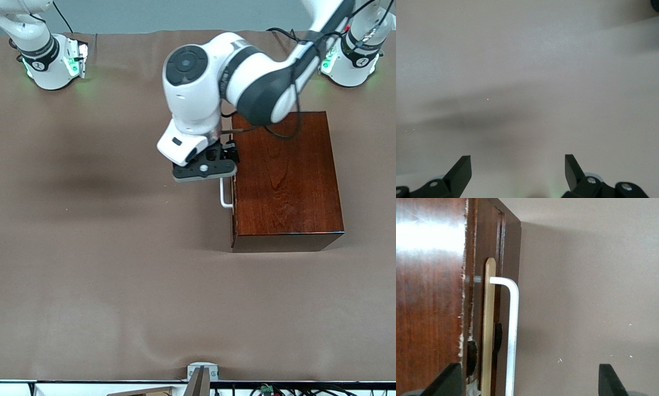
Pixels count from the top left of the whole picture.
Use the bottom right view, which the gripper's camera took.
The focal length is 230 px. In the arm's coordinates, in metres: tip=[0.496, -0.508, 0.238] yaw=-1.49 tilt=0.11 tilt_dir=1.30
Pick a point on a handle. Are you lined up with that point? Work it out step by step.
Handle: pixel (510, 339)
Going straight down, the gripper lands at: (553, 316)
Offset right in the image ≈ -0.037 m
Offset up in the image ≈ 0.000 m
Image right, in the arm's axes = (cos(yaw), sin(yaw)) = (cos(-1.49), sin(-1.49)) = (0.081, -0.997)
Image up, in the arm's axes = (-sin(yaw), cos(yaw)) = (0.997, 0.081)
Move = offset right · image right + offset up · image up = -0.037 · (0.081, -0.997) + 0.000 · (0.997, 0.081) = (-0.003, 0.037) m
Target = tip + move = (0.496, -0.508) + (-0.003, 0.037) = (0.493, -0.471) m
Length of the move = √((-0.003)² + 0.037²) = 0.037 m
Lined up (within 0.02 m)? 0.037 ≥ 0.02, so no
